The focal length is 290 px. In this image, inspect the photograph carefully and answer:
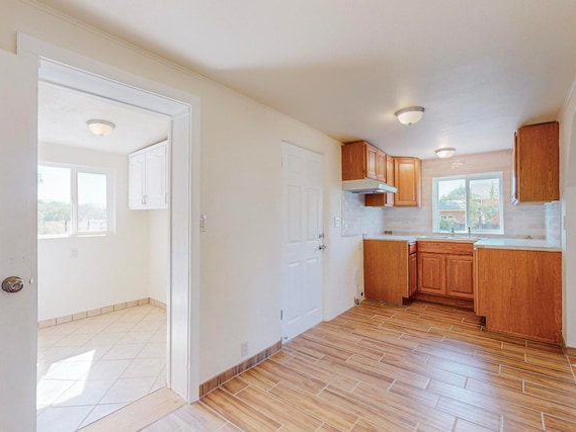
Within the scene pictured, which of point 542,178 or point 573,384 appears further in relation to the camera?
point 542,178

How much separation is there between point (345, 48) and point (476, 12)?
26.2 inches

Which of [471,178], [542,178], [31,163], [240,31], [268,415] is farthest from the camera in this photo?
[471,178]

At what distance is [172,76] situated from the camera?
6.34 ft

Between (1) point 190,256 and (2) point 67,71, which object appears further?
(1) point 190,256

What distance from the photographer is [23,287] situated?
1305 mm

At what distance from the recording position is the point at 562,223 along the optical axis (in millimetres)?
2729

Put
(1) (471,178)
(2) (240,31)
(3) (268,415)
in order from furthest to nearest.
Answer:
1. (1) (471,178)
2. (3) (268,415)
3. (2) (240,31)

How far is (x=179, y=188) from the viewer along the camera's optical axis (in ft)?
6.88

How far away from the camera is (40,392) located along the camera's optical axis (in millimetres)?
2171

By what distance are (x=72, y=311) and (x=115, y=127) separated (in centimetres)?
236

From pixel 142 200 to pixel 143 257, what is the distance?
38.7 inches

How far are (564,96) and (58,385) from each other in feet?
15.3

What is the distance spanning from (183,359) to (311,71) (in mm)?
2221

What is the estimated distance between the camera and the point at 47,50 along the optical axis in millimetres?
1408

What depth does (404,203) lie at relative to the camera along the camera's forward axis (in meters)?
4.75

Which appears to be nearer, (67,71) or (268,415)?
(67,71)

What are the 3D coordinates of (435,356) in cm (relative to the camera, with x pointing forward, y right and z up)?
(257, 136, -129)

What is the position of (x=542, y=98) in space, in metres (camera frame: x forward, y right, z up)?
(2.36, 2.16, 1.00)

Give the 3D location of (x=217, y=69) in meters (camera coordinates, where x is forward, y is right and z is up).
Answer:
(2.00, -0.49, 1.02)

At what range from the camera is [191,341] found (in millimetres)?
2017

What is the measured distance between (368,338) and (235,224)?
6.18 feet

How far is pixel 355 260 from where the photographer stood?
13.7 feet
